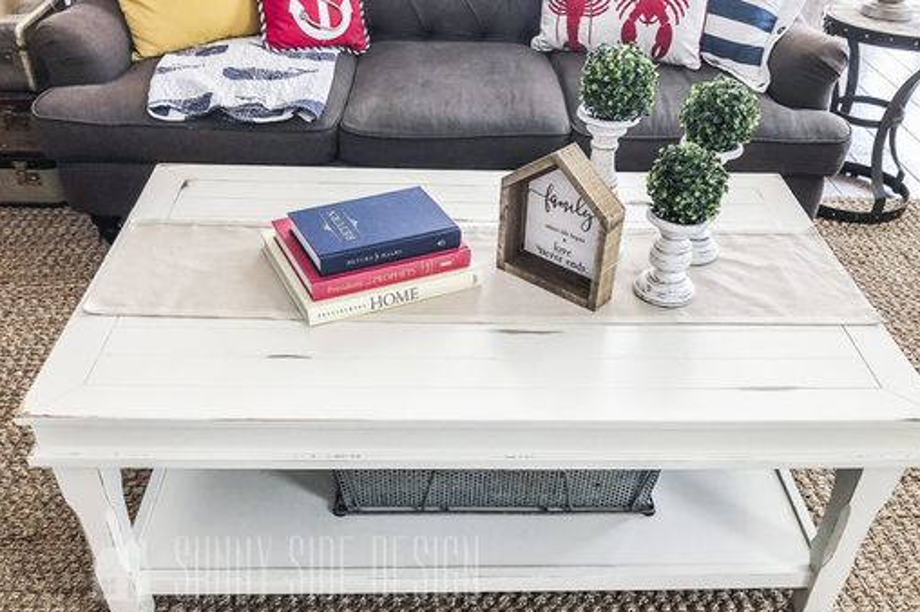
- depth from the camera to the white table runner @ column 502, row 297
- Its depth is about 2.117 meters.
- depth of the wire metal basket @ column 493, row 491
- Its depth is about 2.161 meters.
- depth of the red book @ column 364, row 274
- Its depth is about 2.055 meters.
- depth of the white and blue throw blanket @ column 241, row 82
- Its depth is about 2.804 meters.
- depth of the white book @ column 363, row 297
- Its depth is about 2.062 meters.
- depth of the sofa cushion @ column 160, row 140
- Its depth is about 2.770 meters.
